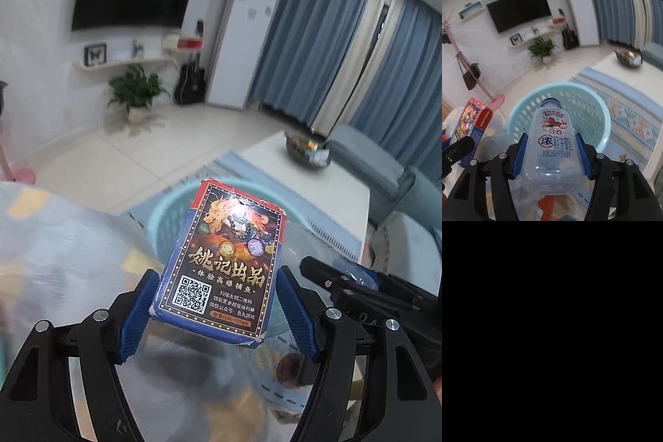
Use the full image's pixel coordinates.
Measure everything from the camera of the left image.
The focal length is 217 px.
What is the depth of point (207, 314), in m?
0.09
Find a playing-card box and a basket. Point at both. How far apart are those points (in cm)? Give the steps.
Playing-card box: pixel (224, 262), depth: about 10.6 cm
Basket: pixel (168, 220), depth: about 31.6 cm
Offset across the image: about 7.8 cm
Depth offset = 31.6 - 10.6 = 21.0 cm
Straight-line distance = sqrt(offset across the image^2 + depth offset^2) = sqrt(7.8^2 + 21.0^2) = 22.4 cm
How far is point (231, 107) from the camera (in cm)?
233.0
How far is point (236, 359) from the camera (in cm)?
12.7
